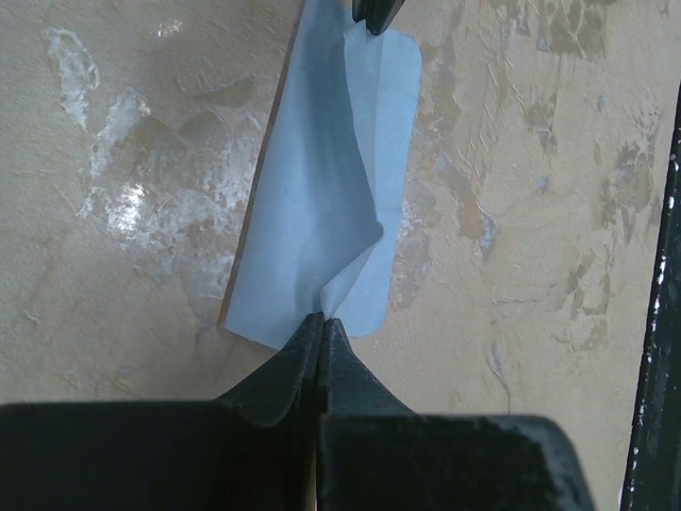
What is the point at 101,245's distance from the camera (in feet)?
0.48

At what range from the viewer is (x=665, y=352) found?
0.27 m

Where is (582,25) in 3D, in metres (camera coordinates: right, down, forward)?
(0.136, -0.135, 0.237)

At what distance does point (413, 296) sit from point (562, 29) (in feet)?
0.58

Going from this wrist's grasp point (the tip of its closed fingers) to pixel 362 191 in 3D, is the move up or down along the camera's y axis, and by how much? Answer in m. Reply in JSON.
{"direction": "up", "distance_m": 0.054}

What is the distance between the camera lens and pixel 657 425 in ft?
0.87

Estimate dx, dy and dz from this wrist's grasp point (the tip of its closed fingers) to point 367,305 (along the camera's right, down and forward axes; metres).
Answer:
(0.017, -0.004, 0.039)

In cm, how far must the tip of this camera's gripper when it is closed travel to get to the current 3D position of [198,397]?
5.9

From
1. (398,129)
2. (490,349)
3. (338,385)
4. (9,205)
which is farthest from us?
(490,349)

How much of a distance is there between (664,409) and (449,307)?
0.607 ft

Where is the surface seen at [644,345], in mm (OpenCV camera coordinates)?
(191, 56, 264)

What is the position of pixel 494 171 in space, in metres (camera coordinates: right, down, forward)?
(0.076, -0.045, 0.214)

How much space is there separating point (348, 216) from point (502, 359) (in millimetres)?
116

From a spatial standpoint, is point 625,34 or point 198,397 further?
point 625,34

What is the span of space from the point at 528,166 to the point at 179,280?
7.25 inches

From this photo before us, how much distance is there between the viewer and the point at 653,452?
26.6 cm

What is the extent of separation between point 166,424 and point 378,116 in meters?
0.17

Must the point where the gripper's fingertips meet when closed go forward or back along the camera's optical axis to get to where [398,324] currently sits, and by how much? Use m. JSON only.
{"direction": "forward", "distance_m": 0.045}

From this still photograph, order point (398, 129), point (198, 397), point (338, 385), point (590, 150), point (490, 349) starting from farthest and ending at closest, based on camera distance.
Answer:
point (590, 150), point (490, 349), point (398, 129), point (198, 397), point (338, 385)

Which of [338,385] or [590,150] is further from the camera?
[590,150]

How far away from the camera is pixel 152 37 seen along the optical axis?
15.1cm

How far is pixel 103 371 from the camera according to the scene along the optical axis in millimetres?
147

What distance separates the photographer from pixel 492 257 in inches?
8.44

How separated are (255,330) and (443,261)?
0.10m

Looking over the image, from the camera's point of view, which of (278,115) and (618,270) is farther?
(618,270)

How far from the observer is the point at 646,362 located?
263 mm

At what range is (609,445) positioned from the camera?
0.831 feet
